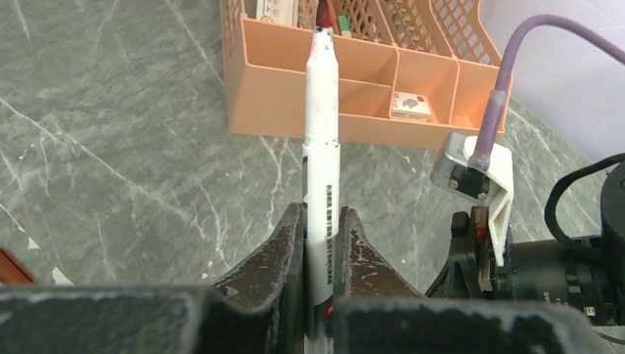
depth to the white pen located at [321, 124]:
104 mm
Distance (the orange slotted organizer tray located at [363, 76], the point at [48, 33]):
311 mm
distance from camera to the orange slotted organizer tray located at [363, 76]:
456 mm
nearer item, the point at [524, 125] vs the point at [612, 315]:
the point at [612, 315]
